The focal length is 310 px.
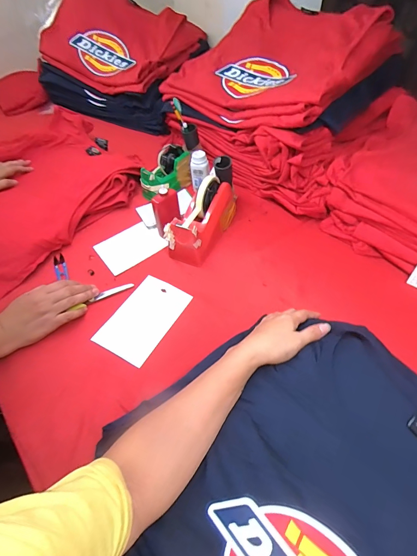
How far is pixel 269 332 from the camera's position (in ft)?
1.374

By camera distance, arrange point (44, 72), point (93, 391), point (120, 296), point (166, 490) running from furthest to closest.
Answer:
point (44, 72), point (120, 296), point (93, 391), point (166, 490)

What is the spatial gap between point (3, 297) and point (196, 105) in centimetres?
65.5

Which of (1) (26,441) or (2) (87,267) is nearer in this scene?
(1) (26,441)

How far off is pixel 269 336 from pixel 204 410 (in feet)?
0.416

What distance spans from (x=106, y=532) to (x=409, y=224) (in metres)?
0.627

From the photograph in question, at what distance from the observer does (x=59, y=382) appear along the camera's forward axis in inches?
19.39

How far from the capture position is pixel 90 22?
1061mm

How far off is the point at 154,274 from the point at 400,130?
2.021 feet

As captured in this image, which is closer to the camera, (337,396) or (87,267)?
(337,396)

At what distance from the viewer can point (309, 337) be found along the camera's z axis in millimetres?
424

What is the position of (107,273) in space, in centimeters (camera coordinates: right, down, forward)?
(-20.6, -0.9, 63.7)

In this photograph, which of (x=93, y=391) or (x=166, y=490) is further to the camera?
(x=93, y=391)

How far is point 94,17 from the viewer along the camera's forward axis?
105.3 cm

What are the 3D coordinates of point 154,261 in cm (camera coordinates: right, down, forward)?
(-11.4, -3.5, 65.4)

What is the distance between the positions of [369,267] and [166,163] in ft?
1.719

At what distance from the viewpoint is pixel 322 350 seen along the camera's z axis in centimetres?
41.6

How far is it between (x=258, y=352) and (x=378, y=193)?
0.408 metres

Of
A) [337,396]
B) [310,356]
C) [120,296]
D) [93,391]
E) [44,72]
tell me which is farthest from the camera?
[44,72]

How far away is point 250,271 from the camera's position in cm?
63.2

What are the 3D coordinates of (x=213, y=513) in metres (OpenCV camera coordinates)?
(0.006, 0.251, 0.332)

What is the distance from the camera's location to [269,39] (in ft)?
2.639

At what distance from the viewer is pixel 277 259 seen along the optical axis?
643mm
